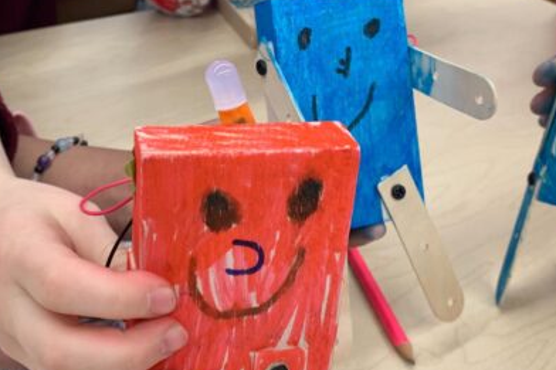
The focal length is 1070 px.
<question>Quick check: the pink pencil wider than 2 centimeters? Reply YES or NO.</question>
<answer>NO.</answer>
<question>Compute the norm of the vector from the pink beaded bracelet at x=56, y=152 to the pink pencil at x=380, y=305. Roughly is fine.</question>
<answer>17 centimeters.</answer>
